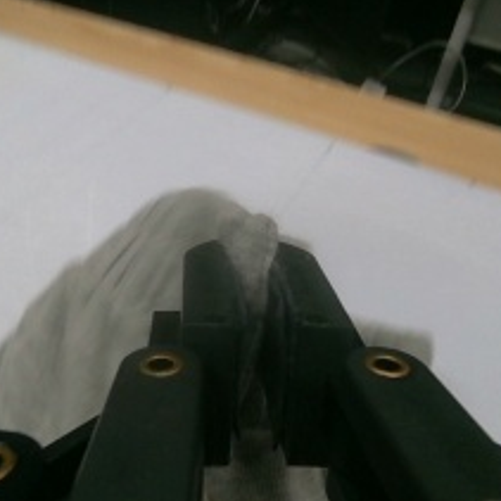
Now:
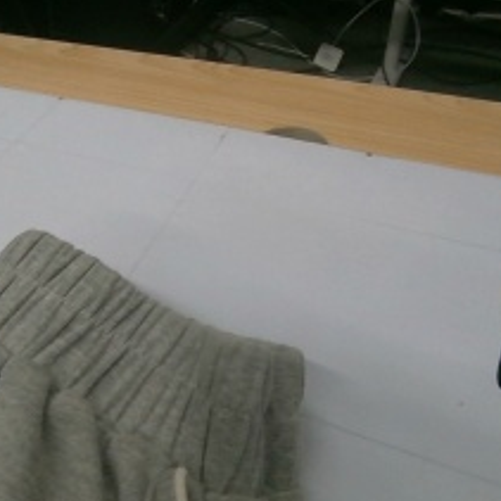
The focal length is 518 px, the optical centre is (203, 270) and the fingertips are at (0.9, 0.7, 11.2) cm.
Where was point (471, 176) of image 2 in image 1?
out of view
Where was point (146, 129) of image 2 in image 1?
[254, 129]
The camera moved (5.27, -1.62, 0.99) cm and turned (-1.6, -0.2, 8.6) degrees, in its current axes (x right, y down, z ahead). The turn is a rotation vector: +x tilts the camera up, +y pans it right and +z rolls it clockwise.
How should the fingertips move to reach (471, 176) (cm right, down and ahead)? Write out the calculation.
Same point in image 1: out of view, so can't triangulate
Depth ≈ 25.2 cm
Right of the camera = (x − centre x) × depth ÷ focal length = (471 − 203) × 25.2 ÷ 518 = 13.0 cm
Down from the camera = (y − centre y) × depth ÷ focal length = (176 − 270) × 25.2 ÷ 518 = -4.6 cm
Offset = (right, down, depth) − fingertips = (13.0, -4.6, 25.2) − (0.9, 0.7, 11.2) = (12.1, -5.3, 14.0) cm
Would the fingertips close on that exact spot? no
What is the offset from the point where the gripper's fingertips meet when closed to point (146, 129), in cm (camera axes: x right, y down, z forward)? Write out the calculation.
Same point in image 1: (254, 129)
Lens distortion: small
Without the rotation = (254, 129) rotated by (1.6, 0.2, -8.6) degrees = (233, 107)
Shift in x = 233 − 146 = 87 px
Pixels from centre = 233 − 203 = 30 px
Depth = (focal length × move right − pixels from centre × move ahead) ÷ shift = (518 × 5.27 − 30 × 0.99) ÷ 87 = (2729.86 − 29.7) ÷ 87 = 2700.16 ÷ 87 = 31.0 cm
Right of the camera = (x − centre x) × depth ÷ focal length = (146 − 203) × 31.0 ÷ 518 = -3.4 cm
Down from the camera = (y − centre y) × depth ÷ focal length = (129 − 270) × 31.0 ÷ 518 = -8.4 cm
Offset = (right, down, depth) − fingertips = (-3.4, -8.4, 31.0) − (0.9, 0.7, 11.2) = (-4.3, -9.1, 19.8) cm
Would the fingertips close on that exact spot? no
